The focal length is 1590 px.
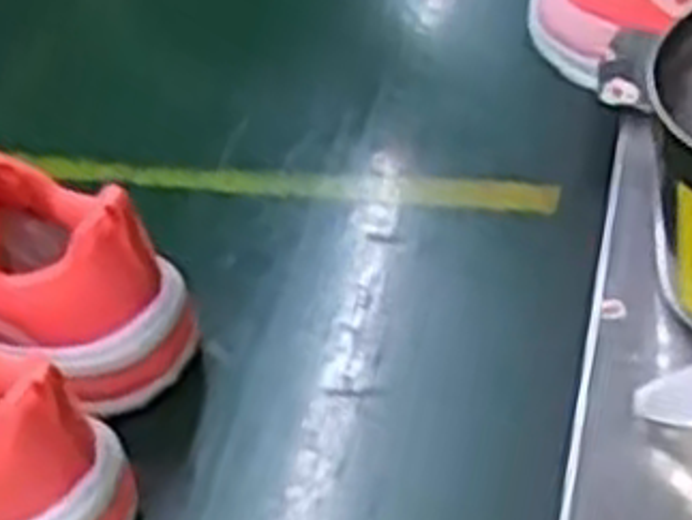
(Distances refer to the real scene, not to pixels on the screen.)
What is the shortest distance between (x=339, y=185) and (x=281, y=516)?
0.22 meters

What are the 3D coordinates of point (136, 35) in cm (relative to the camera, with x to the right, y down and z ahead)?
(-19.3, -20.7, 146.4)

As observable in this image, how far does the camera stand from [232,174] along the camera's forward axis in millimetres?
868

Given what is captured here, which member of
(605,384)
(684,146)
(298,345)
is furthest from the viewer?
(298,345)

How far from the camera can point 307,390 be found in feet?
2.49

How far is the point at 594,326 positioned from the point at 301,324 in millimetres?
149

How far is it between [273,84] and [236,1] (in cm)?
9.4

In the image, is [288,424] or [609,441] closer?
[609,441]

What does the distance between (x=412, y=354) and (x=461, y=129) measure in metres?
0.63

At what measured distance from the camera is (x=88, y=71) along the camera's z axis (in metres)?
1.48

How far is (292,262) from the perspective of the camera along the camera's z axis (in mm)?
823

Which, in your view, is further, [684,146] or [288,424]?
[288,424]

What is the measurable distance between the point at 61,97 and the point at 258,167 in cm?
66.6

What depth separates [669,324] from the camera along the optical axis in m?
0.70

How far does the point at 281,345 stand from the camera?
77.7 cm

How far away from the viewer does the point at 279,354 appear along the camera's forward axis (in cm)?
77.5

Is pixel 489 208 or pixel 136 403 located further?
pixel 489 208

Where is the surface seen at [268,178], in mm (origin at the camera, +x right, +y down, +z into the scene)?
(-42, -44, 865)

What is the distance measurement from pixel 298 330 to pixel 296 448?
0.07 meters

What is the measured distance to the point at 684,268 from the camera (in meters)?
0.68

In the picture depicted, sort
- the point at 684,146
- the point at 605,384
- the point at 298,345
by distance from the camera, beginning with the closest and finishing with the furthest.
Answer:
the point at 684,146 → the point at 605,384 → the point at 298,345

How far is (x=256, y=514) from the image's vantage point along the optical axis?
27.82 inches

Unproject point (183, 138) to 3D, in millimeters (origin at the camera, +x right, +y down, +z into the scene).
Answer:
(-155, -117, 1527)
